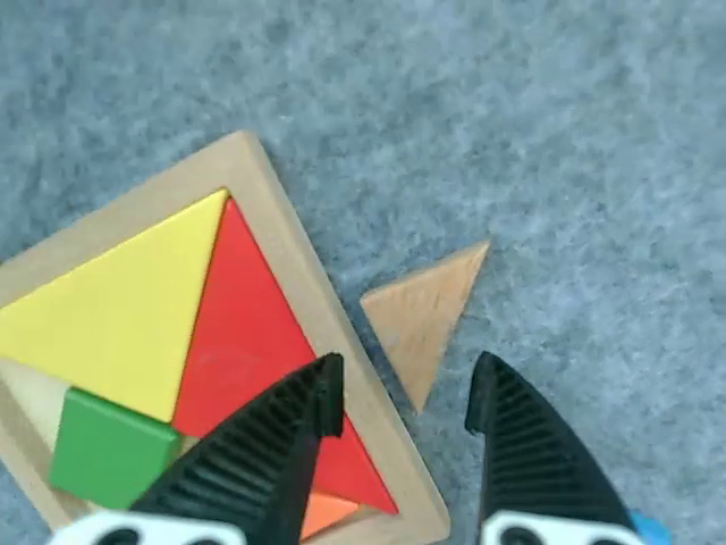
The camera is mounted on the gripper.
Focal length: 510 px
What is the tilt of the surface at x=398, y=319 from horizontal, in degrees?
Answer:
2 deg
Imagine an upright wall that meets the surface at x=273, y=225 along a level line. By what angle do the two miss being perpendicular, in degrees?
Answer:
2 deg
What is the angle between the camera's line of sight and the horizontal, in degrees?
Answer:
72 deg
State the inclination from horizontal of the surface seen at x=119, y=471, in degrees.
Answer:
0 deg
